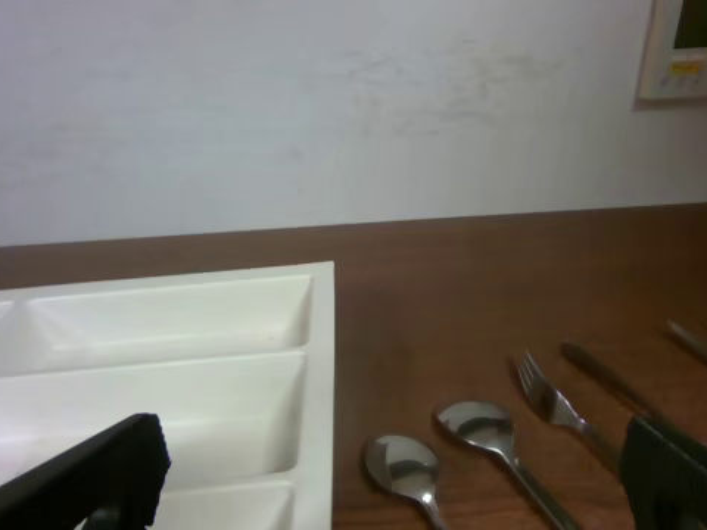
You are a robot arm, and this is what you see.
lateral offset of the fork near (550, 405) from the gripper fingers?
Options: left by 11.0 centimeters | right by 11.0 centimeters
right by 11.0 centimeters

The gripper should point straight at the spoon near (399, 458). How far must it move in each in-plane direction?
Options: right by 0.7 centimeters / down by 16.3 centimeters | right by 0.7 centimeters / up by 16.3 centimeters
right by 0.7 centimeters / down by 16.3 centimeters

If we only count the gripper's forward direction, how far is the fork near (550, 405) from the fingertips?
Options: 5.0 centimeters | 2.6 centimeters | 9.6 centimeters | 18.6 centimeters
18.6 centimeters

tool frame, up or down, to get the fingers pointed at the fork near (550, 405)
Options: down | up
down

